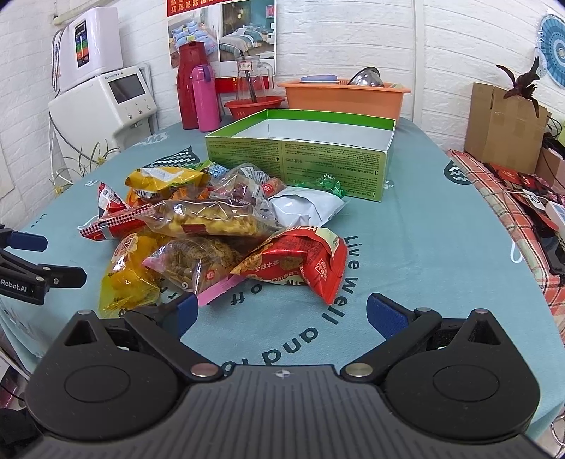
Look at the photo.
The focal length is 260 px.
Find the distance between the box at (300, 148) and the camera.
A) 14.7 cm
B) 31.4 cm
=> B) 31.4 cm
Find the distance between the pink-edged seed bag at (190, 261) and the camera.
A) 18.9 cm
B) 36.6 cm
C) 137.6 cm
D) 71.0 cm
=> A) 18.9 cm
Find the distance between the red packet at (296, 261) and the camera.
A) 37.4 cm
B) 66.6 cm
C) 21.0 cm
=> C) 21.0 cm
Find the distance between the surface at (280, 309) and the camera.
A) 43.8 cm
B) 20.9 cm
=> B) 20.9 cm
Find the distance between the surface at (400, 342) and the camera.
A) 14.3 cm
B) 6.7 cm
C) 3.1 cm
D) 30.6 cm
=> B) 6.7 cm
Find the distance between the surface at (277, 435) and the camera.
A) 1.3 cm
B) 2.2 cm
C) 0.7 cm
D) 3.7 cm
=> D) 3.7 cm
